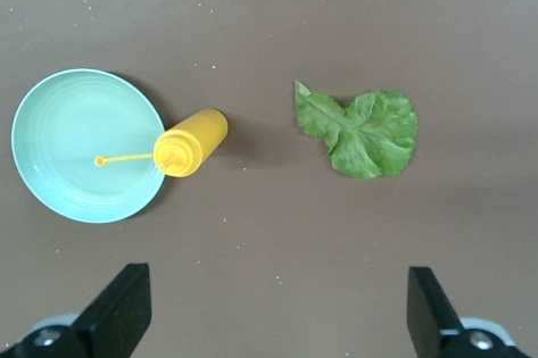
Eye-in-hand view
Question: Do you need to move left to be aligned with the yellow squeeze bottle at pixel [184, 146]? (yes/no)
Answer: Yes

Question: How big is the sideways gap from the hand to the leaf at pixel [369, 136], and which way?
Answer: Right by 86mm

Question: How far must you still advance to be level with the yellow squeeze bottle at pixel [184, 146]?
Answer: About 250mm

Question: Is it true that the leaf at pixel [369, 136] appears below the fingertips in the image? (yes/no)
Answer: No

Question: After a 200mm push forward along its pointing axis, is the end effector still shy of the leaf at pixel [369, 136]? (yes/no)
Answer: Yes

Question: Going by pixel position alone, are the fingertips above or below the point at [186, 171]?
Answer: Below

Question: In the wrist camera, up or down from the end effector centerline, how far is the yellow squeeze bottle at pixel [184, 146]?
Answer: Up by 4mm

